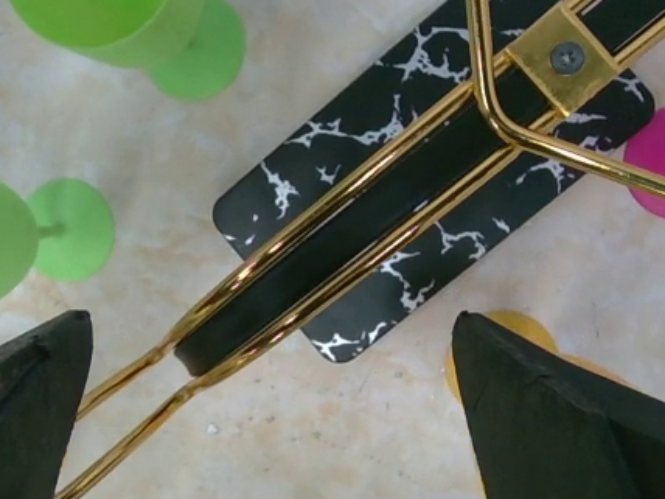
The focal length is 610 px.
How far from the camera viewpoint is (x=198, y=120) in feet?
1.38

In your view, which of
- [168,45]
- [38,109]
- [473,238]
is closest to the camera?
[168,45]

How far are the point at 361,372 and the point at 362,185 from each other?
0.31 m

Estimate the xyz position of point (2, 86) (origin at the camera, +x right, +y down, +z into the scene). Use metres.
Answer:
(-0.242, -0.120, 0.425)

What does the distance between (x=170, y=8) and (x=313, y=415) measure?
0.943 ft

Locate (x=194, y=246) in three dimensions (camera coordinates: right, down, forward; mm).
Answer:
(-98, -2, 427)

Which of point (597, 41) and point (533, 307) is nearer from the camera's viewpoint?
point (597, 41)

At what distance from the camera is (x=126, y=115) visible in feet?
1.38

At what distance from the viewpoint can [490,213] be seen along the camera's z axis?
1.293ft

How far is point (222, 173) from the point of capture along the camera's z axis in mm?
421

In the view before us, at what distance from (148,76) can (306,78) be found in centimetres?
11.3

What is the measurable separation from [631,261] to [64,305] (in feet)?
1.30

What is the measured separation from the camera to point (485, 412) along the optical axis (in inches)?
5.11

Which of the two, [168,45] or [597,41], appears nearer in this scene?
[597,41]

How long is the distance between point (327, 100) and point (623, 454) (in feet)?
1.18

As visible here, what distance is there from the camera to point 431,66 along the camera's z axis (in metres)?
0.39

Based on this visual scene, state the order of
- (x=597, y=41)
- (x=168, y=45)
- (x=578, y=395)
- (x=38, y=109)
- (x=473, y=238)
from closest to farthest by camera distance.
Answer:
(x=578, y=395) < (x=597, y=41) < (x=168, y=45) < (x=473, y=238) < (x=38, y=109)

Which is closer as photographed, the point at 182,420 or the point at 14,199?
the point at 14,199

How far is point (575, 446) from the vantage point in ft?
0.30

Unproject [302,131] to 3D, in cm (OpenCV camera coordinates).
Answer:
(-2.0, -7.7, 39.7)

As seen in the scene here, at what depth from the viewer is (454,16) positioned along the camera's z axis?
0.39m

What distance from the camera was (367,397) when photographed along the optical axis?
0.43m

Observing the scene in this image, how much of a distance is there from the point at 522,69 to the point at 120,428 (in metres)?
0.41
